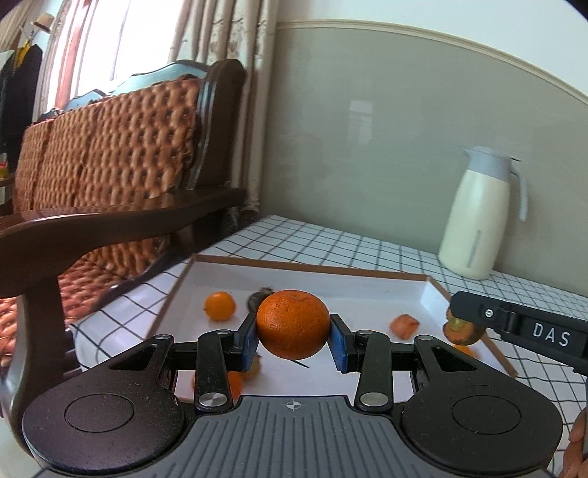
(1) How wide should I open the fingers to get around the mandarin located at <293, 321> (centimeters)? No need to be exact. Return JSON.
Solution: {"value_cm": 4}
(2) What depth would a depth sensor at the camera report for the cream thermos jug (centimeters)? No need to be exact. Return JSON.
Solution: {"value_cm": 46}
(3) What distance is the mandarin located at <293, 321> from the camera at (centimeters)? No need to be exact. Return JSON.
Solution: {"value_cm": 12}
